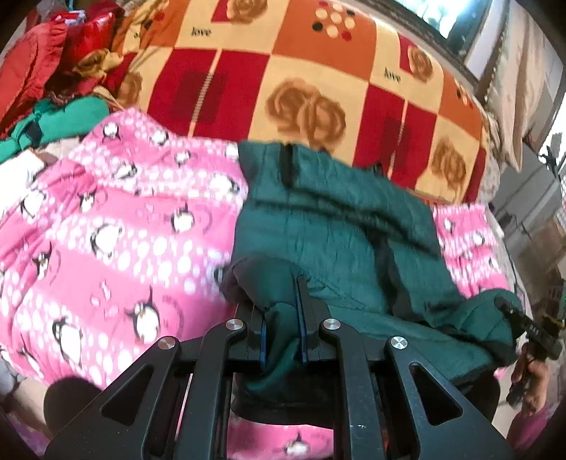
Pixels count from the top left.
What depth does the camera see point (310, 237) at? Answer: around 298 millimeters
What depth does the camera see point (254, 42) at? Answer: around 393 millimeters
What depth does the camera see the green jacket seen at (329, 225) at? Answer: around 330 millimeters
What depth does the camera see the pink penguin blanket seen at (104, 246) at? Answer: around 208 millimeters
What depth does the camera see point (229, 179) at? Answer: around 358 millimeters
What depth does the camera see point (260, 190) at? Answer: around 313 millimeters
Is point (253, 200) or point (203, 325) the nearer one? Answer: point (203, 325)
What's the distance from my viewpoint to point (154, 166)? Answer: around 333 millimeters
